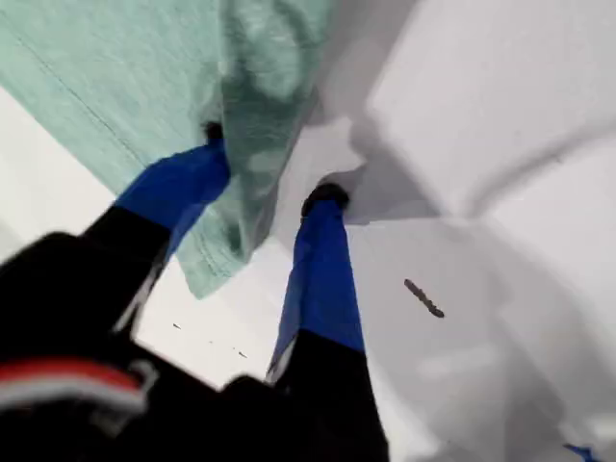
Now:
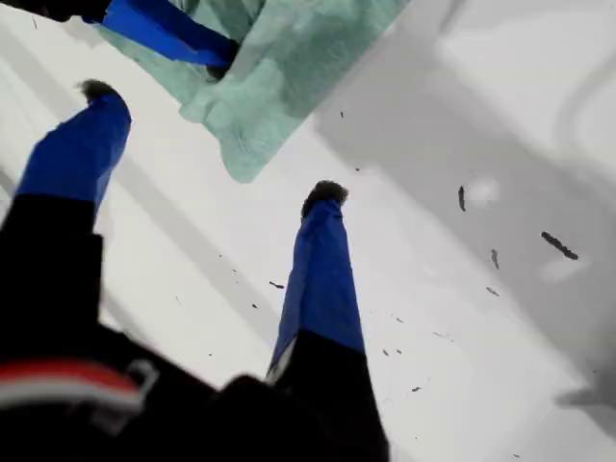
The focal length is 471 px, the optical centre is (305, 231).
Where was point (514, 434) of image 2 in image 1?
out of view
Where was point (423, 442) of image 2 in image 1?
out of view
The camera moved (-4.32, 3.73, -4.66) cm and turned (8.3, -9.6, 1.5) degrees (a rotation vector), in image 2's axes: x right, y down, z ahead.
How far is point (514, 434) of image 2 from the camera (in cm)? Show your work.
Match in image 1: out of view, so can't triangulate
Depth ≈ 23.2 cm
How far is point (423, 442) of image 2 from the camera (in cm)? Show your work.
Match in image 1: out of view, so can't triangulate
Depth ≈ 26.8 cm
